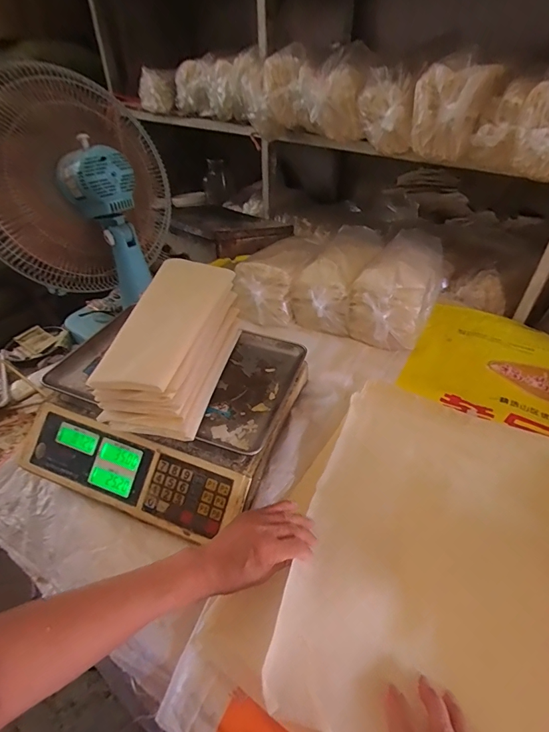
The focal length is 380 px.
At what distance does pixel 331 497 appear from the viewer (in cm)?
51.2

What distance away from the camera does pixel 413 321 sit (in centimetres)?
70.6

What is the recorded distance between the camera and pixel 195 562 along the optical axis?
38.9 cm

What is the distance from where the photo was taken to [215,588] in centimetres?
38.2

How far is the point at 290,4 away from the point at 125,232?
2.745ft

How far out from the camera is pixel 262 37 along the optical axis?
89.6cm

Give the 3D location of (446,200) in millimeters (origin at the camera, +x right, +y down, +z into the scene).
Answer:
(718, -691, 1586)

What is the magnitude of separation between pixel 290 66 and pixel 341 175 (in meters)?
0.50

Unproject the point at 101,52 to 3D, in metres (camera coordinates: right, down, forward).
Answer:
(-0.566, -1.025, 1.246)

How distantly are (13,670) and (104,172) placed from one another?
67.3 cm

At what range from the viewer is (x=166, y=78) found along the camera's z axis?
43.81 inches

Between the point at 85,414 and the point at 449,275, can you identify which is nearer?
the point at 85,414

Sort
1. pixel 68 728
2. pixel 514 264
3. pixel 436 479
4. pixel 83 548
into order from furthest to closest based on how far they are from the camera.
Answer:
1. pixel 514 264
2. pixel 68 728
3. pixel 436 479
4. pixel 83 548

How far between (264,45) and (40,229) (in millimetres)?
676

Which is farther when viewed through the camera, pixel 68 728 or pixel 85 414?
pixel 68 728

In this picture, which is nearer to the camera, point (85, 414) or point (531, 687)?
point (531, 687)

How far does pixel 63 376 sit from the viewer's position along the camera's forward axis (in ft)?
1.82

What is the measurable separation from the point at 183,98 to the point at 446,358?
1003 mm

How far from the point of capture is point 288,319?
2.670 feet

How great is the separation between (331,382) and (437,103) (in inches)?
21.07

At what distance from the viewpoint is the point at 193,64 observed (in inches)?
39.51

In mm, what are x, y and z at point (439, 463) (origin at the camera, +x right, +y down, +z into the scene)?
(241, 142, 557)

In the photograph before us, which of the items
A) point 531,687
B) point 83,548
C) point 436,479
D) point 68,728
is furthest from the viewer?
point 68,728
